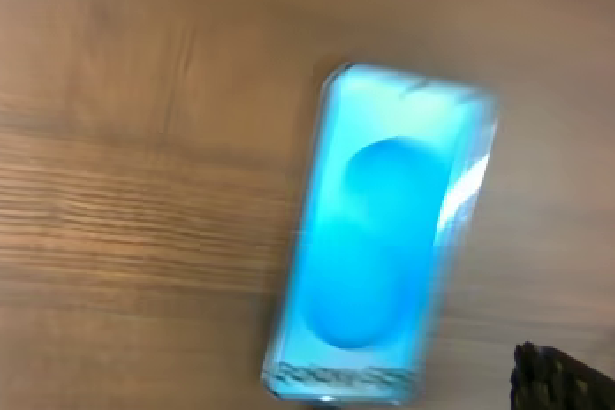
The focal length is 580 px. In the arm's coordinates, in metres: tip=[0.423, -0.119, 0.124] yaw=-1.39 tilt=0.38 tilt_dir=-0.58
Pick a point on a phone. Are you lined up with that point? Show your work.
Phone: pixel (407, 124)
Going straight down, the gripper lands at: (163, 194)
Offset right in the image ≈ 0.099 m
Offset up in the image ≈ 0.026 m
Image right, in the arm's axes = (cos(yaw), sin(yaw)) = (cos(-1.39), sin(-1.39)) = (0.180, -0.984)
Image up, in the arm's axes = (-sin(yaw), cos(yaw)) = (0.984, 0.180)
Move = offset right × image right + offset up × image up = 0.099 × (0.180, -0.984) + 0.026 × (0.984, 0.180) = (0.043, -0.093) m
Target = tip + move = (0.423, -0.119) + (0.043, -0.093) = (0.466, -0.212) m
Distance to move = √(0.043² + (-0.093)²) = 0.102 m
Lined up (within 0.02 m)? 0.102 ≥ 0.02, so no
